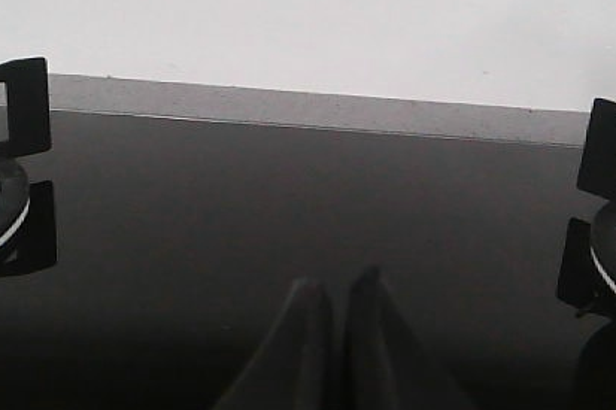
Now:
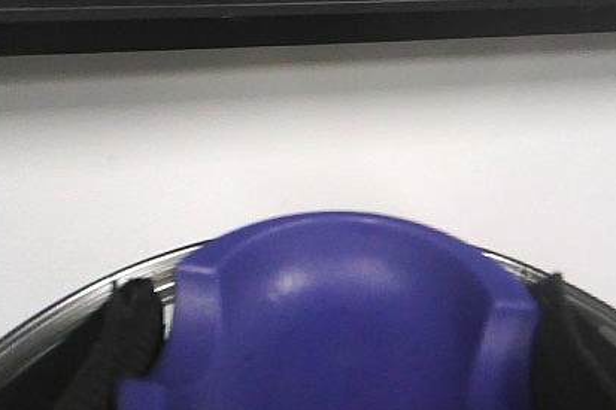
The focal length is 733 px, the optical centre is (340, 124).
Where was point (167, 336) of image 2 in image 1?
on the gripper
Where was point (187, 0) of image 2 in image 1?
out of view
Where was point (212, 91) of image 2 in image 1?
out of view
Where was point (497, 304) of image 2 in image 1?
moved
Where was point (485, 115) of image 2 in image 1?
out of view
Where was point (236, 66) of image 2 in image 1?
out of view
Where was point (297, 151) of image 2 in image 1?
out of view
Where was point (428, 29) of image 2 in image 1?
out of view
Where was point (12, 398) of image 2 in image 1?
on the gripper
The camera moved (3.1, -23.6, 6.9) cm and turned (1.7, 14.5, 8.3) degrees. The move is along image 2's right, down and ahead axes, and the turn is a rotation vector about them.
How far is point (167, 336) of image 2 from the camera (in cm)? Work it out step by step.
In image 1: it moves with the camera, so can't triangulate
Estimated depth ≈ 10.7 cm
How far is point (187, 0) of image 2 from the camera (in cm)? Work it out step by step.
In image 1: out of view, so can't triangulate
Estimated depth ≈ 36.0 cm
